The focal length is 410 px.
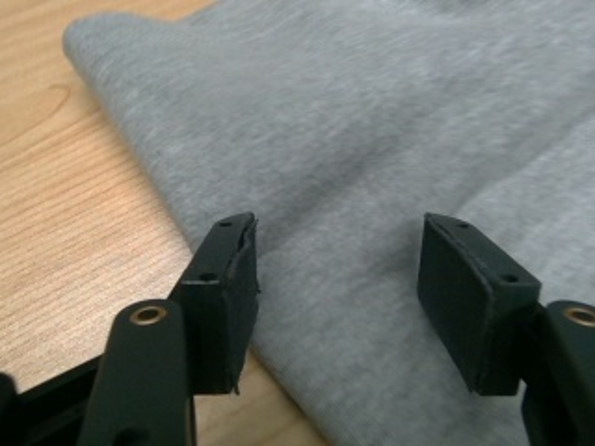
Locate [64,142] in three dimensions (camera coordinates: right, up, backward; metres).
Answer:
(-0.078, 0.027, -0.135)

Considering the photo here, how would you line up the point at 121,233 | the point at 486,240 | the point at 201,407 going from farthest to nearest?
the point at 121,233 > the point at 201,407 > the point at 486,240

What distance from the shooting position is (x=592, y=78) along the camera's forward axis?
120 millimetres

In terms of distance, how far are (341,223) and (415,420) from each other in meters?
0.045

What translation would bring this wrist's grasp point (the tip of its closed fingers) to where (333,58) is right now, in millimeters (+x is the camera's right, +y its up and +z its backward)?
(1, 56, -6)

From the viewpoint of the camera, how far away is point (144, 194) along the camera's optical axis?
0.127m

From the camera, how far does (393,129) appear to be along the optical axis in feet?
0.344

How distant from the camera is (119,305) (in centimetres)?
11.1

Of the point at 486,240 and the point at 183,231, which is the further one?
the point at 183,231

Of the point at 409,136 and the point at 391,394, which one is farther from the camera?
the point at 409,136

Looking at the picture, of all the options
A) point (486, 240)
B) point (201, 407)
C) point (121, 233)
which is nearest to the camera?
point (486, 240)

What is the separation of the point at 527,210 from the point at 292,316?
0.209 feet

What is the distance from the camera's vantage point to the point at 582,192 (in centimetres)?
10.1

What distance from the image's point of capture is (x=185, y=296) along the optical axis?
67 mm

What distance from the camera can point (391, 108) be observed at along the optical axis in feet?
0.349

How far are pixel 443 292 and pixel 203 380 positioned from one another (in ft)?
0.161

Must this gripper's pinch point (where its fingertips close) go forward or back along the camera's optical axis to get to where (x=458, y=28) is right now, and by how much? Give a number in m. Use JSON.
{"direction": "forward", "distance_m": 0.020}

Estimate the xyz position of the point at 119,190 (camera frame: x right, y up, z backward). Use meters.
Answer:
(-0.056, 0.010, -0.127)

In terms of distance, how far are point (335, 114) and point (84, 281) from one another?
84mm

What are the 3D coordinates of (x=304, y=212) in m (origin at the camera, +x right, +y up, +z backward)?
(0.002, 0.002, -0.098)

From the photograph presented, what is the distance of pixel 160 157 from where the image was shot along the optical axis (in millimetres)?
104

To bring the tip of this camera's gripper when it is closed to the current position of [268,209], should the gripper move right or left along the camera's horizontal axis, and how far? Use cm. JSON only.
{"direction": "left", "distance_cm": 1.7}

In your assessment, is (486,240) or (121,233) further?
(121,233)

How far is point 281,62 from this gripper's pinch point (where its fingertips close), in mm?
57

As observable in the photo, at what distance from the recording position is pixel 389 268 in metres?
0.094

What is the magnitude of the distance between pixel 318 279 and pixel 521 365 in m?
0.043

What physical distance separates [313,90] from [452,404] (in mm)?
82
